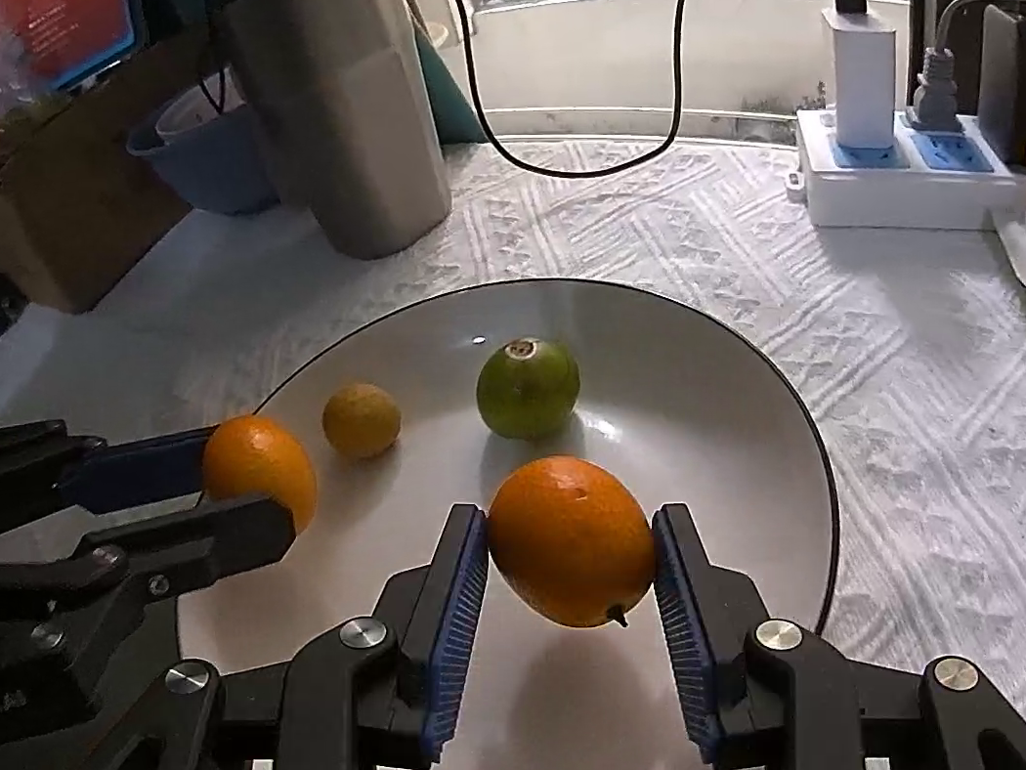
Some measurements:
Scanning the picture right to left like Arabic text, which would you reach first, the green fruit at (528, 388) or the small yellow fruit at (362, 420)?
The green fruit
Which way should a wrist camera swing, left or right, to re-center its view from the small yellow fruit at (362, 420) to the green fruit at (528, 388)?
Right
